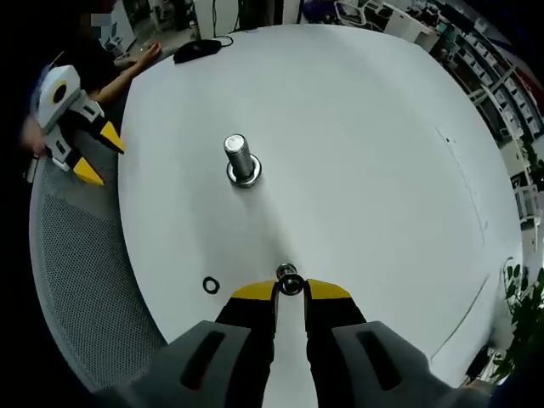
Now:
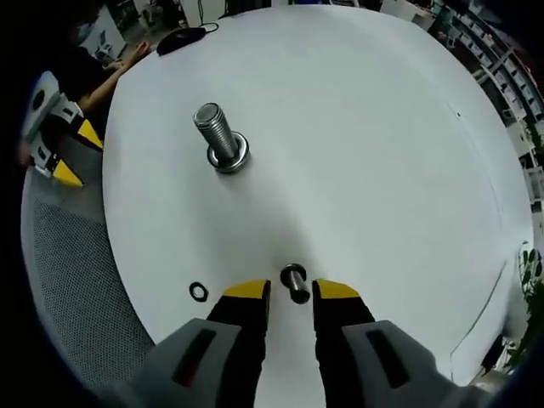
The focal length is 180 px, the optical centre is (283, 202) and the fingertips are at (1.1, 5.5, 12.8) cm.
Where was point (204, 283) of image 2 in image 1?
[216, 277]
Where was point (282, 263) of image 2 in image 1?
[278, 263]
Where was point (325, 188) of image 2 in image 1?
[321, 205]
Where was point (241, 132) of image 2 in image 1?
[255, 154]
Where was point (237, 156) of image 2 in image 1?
[252, 175]
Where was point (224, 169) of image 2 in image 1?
[239, 184]
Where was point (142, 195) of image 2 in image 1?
[158, 197]
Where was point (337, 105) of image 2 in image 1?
[337, 132]
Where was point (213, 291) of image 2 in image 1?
[223, 285]
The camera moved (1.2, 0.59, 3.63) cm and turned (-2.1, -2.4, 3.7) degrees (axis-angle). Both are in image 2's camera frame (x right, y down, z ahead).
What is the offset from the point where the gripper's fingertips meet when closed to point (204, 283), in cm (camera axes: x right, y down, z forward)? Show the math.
Same point in image 1: (216, 277)
Lens distortion: too large to triangulate
Depth: about 13.7 cm
Right of the camera: about -7.0 cm
Down from the camera: about 7.2 cm
From the fingertips = (right, down, depth) - fingertips = (-7.0, 7.2, 13.7) - (1.1, 5.5, 12.8) = (-8.1, 1.7, 0.9) cm
Between the fingers? no
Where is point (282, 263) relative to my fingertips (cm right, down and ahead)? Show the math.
Same point in image 1: (278, 263)
Lens distortion: small
With the camera's turn undone = (278, 263) rotated by (2.1, 2.4, -3.7) degrees = (289, 256)
Shift in x = 289 - 282 = 7 px, too small to triangulate
Depth: about 14.2 cm
Right of the camera: about 0.0 cm
Down from the camera: about 5.0 cm
From the fingertips = (right, down, depth) - fingertips = (0.0, 5.0, 14.2) - (1.1, 5.5, 12.8) = (-1.1, -0.5, 1.4) cm
Between the fingers? maybe
